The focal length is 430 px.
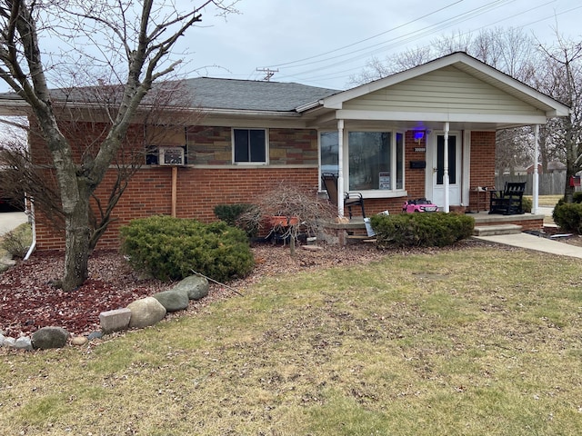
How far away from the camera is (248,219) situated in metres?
7.98

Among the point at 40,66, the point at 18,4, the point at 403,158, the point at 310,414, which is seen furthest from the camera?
the point at 403,158

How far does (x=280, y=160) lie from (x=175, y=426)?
777 centimetres

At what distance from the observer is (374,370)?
10.9 ft

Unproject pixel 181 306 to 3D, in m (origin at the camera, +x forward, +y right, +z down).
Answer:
(4.89, -1.26, 1.02)

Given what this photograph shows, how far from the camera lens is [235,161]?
963 cm

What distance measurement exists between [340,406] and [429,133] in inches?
380

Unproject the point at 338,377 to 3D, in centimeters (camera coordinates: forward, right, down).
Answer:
(324, 36, 121)

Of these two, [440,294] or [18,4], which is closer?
[18,4]

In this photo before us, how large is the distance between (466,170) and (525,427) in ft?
33.1

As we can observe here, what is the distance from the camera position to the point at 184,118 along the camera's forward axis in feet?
27.0

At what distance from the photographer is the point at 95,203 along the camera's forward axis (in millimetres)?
8711

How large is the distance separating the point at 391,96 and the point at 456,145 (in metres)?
3.54

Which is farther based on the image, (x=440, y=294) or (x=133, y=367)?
(x=440, y=294)

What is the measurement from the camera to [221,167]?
9484 millimetres

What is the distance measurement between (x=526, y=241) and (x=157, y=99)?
7.90 m

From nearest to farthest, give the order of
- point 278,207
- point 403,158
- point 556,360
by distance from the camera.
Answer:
1. point 556,360
2. point 278,207
3. point 403,158

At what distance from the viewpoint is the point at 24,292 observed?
5605mm

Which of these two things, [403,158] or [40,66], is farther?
[403,158]

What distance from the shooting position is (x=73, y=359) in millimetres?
3678

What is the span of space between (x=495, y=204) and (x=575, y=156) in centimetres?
351

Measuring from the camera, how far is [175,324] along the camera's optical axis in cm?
448

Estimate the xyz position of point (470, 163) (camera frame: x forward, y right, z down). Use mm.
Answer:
(11680, 4925, -1484)
